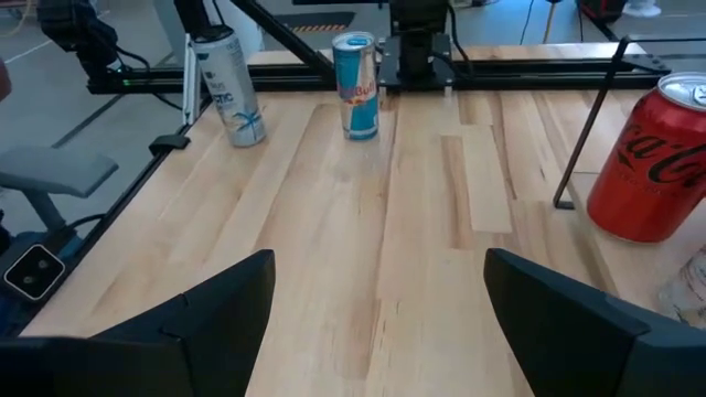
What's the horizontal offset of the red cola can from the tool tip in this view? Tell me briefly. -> Approximately 0.207 m right.
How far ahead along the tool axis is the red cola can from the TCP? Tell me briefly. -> Close to 0.150 m.
